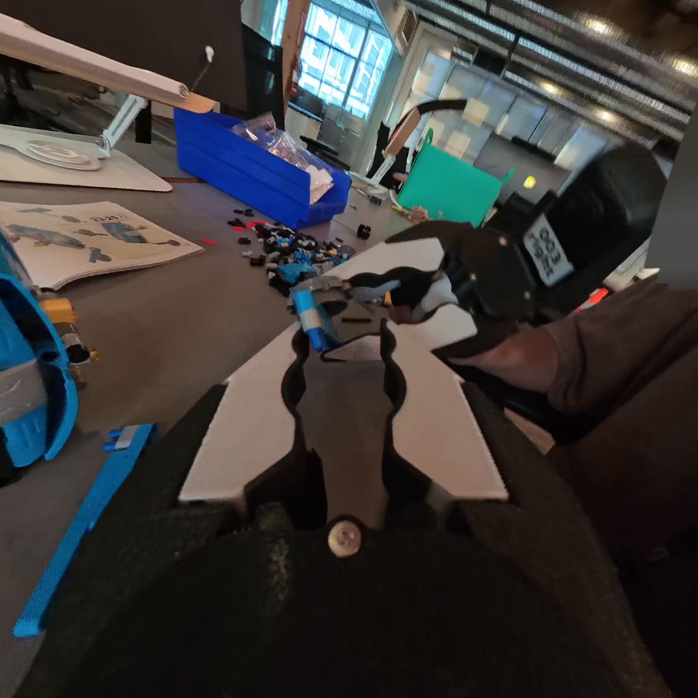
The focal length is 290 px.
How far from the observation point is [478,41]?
461.8 cm

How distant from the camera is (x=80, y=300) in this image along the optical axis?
0.23 m

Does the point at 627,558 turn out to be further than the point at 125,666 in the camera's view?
Yes

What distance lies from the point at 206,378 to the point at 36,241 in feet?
0.62

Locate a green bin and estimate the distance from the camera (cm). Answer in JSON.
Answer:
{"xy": [449, 189], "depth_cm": 127.6}

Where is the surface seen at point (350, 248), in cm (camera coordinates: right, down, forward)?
(0.4, -19.4, 56.2)

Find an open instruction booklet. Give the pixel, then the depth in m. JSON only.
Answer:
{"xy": [94, 238], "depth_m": 0.290}

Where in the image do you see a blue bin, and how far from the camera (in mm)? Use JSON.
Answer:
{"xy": [260, 170], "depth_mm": 510}

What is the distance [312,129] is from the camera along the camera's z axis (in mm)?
4646

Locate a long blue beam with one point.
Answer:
(87, 521)

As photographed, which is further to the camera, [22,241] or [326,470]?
[22,241]

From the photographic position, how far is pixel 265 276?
1.250 ft

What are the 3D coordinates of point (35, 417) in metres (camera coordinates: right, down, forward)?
(-0.135, 0.029, 0.126)

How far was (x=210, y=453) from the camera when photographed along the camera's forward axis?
0.07 meters

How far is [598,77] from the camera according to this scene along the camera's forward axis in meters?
4.07

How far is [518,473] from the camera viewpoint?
67 mm

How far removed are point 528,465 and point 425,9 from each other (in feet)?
22.84

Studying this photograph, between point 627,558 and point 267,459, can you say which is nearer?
point 267,459

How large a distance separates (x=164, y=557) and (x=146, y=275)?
1.022 feet

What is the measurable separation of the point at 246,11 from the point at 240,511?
6.36 meters

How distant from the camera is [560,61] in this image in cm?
416.6
